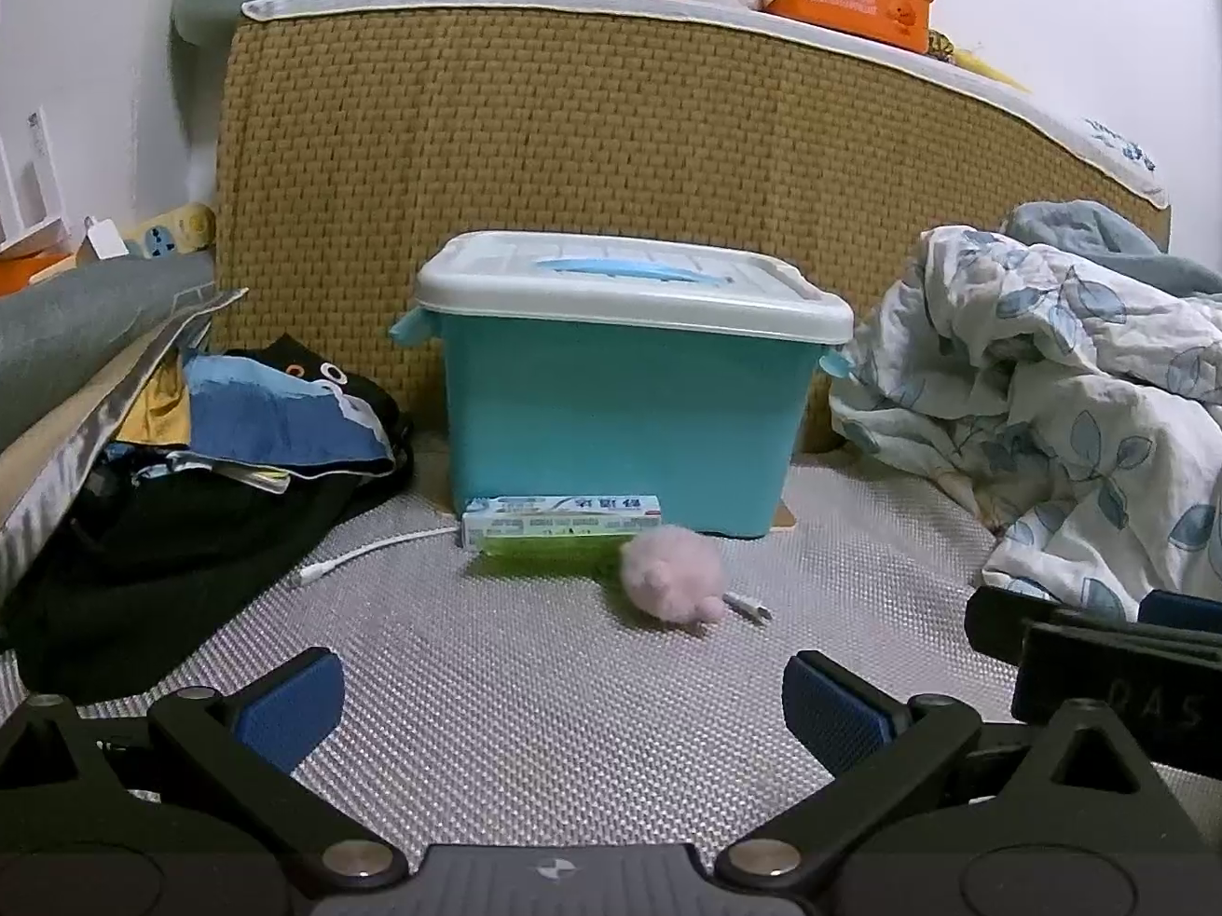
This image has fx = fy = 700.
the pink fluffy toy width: 0.051 metres.
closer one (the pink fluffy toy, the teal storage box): The pink fluffy toy.
